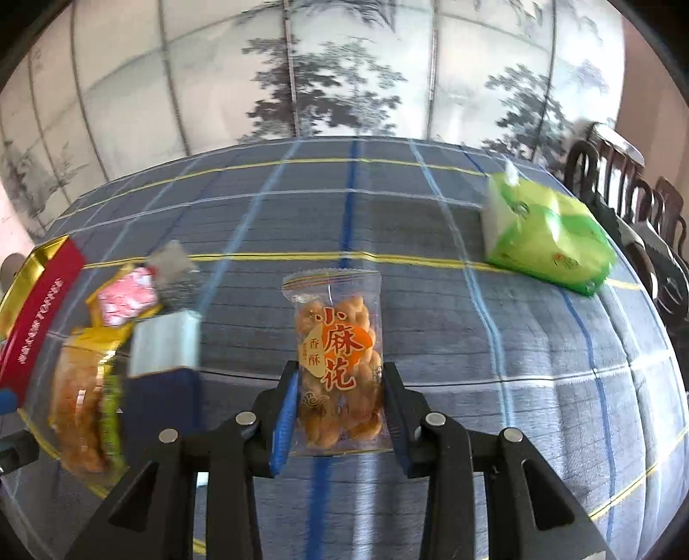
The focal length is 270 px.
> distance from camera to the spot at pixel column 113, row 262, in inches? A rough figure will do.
Somewhere near 9in.
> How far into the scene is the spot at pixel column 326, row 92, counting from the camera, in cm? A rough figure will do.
Depth: 69cm.
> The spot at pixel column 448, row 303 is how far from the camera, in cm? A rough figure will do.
Roughly 18cm from the viewpoint.
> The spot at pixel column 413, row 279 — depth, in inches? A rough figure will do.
8in, roughly.
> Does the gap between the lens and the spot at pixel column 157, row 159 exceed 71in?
no
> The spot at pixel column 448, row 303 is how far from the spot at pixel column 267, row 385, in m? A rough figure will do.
roughly 0.13m
